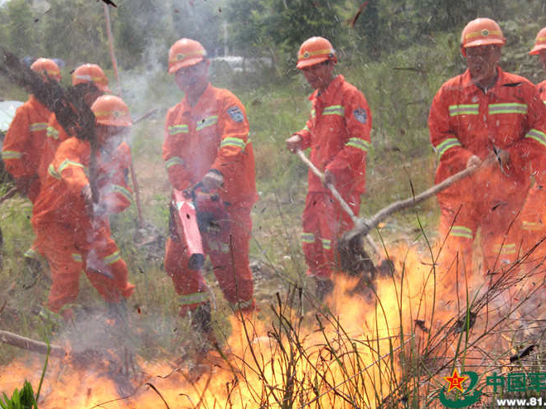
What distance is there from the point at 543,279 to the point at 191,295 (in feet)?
8.27

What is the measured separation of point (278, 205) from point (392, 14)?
11.2 ft

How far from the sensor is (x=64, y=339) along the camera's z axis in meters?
3.91

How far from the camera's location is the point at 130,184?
19.5 feet

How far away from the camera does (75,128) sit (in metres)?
4.22

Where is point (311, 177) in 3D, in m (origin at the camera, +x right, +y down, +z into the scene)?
(0.35, -0.25, 4.83)

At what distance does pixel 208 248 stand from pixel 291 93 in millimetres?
3495

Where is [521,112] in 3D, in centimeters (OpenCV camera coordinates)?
(190, -71, 405)

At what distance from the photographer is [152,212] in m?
5.96

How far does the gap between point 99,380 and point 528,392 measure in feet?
8.07

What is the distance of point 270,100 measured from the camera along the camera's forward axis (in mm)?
6856

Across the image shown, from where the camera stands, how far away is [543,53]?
496cm

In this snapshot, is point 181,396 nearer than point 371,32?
Yes

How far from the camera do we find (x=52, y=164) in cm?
427

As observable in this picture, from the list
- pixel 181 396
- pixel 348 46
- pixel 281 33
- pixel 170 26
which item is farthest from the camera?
pixel 348 46

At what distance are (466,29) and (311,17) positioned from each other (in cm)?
219

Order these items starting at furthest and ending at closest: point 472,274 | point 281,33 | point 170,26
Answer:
point 281,33 → point 170,26 → point 472,274

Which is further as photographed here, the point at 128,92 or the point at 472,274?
the point at 128,92

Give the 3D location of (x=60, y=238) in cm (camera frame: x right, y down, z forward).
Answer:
(-172, 28, 428)

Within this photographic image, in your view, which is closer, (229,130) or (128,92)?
(229,130)

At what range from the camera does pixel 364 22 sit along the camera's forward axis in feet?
25.9

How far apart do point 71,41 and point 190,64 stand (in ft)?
5.44

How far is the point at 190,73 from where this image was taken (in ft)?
14.3
